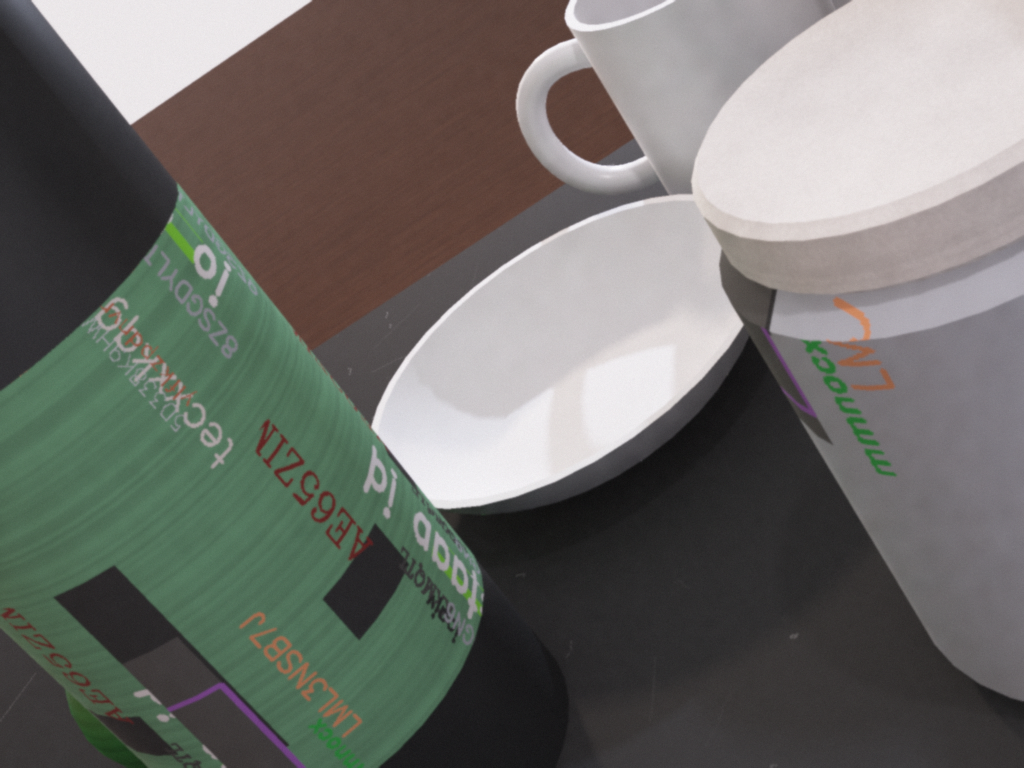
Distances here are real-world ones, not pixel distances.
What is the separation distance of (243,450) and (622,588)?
0.429 ft

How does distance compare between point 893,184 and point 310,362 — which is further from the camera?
point 310,362

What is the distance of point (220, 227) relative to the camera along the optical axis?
3479mm

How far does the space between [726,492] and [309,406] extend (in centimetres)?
13.2

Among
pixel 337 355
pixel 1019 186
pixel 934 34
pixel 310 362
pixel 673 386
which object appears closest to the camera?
pixel 1019 186

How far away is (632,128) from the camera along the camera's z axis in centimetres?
48.0

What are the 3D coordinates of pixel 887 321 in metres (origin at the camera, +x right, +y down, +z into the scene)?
(0.058, -0.010, 0.226)

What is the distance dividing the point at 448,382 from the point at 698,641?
0.160 m

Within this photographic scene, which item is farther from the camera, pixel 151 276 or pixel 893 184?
pixel 151 276

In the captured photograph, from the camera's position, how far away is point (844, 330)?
0.232 metres

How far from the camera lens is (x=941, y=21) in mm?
251

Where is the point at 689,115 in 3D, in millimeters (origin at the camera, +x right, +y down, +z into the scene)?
(55, -83, 455)

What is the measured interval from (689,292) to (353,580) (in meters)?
0.192

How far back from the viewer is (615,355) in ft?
1.516

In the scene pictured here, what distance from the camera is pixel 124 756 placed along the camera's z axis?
39.5cm

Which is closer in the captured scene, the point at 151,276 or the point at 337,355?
the point at 151,276

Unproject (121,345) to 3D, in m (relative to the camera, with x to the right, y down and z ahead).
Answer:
(-0.071, -0.007, 0.268)

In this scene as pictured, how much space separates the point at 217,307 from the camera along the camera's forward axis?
0.286 meters

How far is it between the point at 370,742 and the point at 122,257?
0.378 ft

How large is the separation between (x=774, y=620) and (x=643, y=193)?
0.796 feet

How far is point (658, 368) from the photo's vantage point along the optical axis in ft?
1.452

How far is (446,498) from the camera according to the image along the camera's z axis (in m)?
0.427

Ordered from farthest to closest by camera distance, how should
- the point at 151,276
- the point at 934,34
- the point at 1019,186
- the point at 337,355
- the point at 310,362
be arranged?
the point at 337,355, the point at 310,362, the point at 151,276, the point at 934,34, the point at 1019,186
